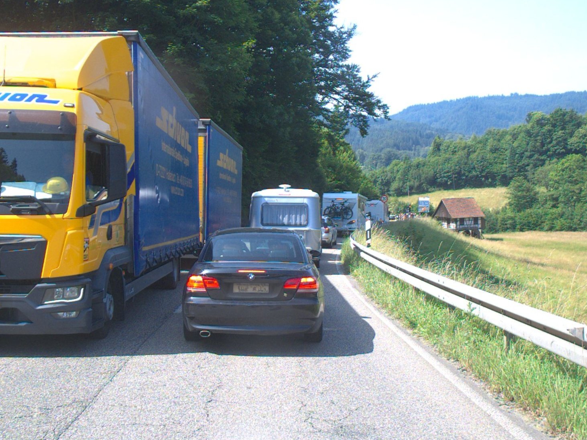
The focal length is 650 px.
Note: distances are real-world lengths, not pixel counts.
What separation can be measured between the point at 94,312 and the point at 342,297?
19.5 feet

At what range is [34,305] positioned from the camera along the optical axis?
291 inches

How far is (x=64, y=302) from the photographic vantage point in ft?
24.2

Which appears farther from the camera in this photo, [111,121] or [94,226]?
[111,121]

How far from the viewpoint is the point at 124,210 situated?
8.97 m

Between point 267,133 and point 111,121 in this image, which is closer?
point 111,121

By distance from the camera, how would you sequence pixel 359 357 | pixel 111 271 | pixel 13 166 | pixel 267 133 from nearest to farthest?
pixel 359 357 < pixel 111 271 < pixel 13 166 < pixel 267 133

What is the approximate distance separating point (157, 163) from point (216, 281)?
3.87 metres

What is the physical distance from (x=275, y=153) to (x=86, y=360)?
4719 cm

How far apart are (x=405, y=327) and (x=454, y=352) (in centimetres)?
207

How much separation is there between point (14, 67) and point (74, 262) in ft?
9.89

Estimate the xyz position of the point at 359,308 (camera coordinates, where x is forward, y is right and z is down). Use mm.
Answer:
(10942, 1110, 1411)

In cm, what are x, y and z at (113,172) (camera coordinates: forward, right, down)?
(855, -238, -59)

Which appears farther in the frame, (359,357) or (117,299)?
(117,299)

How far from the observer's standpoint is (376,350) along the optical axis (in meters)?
7.60

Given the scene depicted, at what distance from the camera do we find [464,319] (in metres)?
7.94

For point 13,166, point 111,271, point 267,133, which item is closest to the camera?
point 111,271

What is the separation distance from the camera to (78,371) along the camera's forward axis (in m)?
6.50

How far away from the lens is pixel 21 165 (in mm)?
9448

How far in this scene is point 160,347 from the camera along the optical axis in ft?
24.8

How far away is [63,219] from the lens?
7.40 metres

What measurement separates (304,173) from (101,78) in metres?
59.6

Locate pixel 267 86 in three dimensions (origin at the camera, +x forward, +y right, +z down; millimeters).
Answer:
(49842, -1955, -9796)
